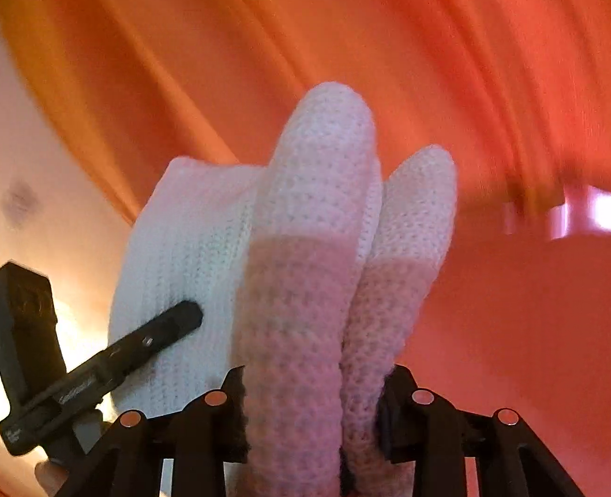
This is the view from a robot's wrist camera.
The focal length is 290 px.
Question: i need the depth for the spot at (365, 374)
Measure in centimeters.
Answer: 8.4 centimeters.

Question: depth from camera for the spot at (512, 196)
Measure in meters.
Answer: 0.349 meters.

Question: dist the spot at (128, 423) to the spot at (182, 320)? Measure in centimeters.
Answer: 8.4 centimeters.

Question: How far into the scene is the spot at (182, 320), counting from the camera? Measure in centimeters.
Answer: 14.4 centimeters.

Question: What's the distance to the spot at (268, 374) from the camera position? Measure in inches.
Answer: 2.9 inches.

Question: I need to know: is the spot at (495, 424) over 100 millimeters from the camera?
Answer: No.

